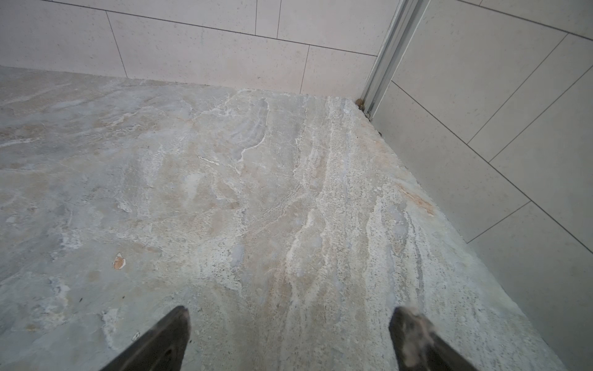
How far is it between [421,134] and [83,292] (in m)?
0.462

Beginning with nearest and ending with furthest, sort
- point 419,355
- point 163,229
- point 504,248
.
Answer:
point 419,355 → point 163,229 → point 504,248

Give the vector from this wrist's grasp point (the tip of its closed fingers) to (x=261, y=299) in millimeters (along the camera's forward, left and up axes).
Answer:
(67, 18, -21)

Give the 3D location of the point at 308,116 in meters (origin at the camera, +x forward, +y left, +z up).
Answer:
(0.357, -0.039, 0.133)

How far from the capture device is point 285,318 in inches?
6.12

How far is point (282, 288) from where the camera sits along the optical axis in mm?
169

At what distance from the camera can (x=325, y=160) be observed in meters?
0.287

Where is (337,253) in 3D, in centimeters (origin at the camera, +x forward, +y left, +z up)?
(19.8, -4.9, -4.8)

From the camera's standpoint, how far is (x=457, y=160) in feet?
1.000

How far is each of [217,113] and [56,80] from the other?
0.225 meters

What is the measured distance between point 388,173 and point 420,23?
26.7 centimetres

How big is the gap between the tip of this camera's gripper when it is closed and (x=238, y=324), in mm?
70

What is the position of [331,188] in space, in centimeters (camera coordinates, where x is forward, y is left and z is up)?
(25.4, -5.6, 1.2)

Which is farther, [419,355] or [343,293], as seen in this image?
[343,293]

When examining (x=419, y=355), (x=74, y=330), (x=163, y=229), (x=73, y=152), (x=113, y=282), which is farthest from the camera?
(x=73, y=152)

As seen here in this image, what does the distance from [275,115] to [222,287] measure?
0.262 metres

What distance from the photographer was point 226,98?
1.128ft

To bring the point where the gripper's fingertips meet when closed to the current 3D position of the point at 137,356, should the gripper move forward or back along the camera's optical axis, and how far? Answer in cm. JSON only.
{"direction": "back", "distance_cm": 2.9}

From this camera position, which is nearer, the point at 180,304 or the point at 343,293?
the point at 180,304

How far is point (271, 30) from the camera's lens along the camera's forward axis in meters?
0.351

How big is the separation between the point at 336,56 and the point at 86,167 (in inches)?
16.45

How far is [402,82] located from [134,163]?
452 mm

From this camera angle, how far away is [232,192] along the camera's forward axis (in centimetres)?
22.2

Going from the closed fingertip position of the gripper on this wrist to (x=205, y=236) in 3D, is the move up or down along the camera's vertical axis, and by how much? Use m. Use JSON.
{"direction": "up", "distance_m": 0.020}

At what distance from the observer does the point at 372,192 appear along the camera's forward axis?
263 mm

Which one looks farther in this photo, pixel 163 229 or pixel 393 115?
pixel 393 115

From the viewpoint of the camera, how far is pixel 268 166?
0.848 feet
